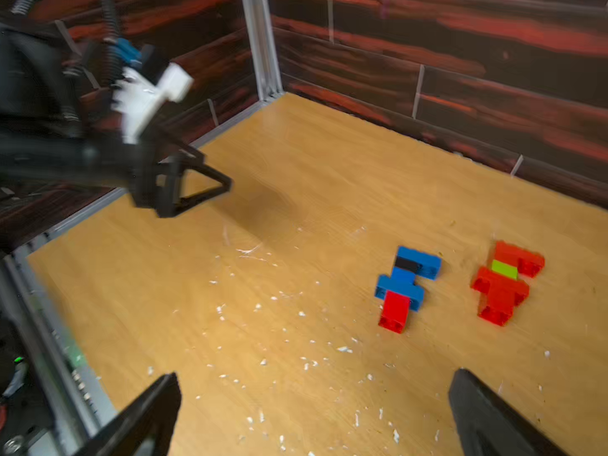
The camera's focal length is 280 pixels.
The actual distance between the surface at column 214, row 291 and the surface at column 297, row 336 is close to 15 centimetres.
The depth gap between the surface at column 339, row 403 and the farther surface at column 297, row 336 is 5 centimetres.
Behind the surface at column 183, row 385, at a greater camera distance, sits the surface at column 317, row 268, by 9 centimetres.
From the lens, the surface at column 214, row 291 is about 44 centimetres away.
The range from the camera to the surface at column 568, row 241 is 44 centimetres.
The surface at column 304, row 311 lies at a distance from the surface at column 183, row 385 of about 18 centimetres.
Along the camera's viewing axis, the surface at column 304, row 311 is 41 centimetres out.
A string stretched from the surface at column 339, row 403 to the surface at column 317, row 268 would measure 18 centimetres.
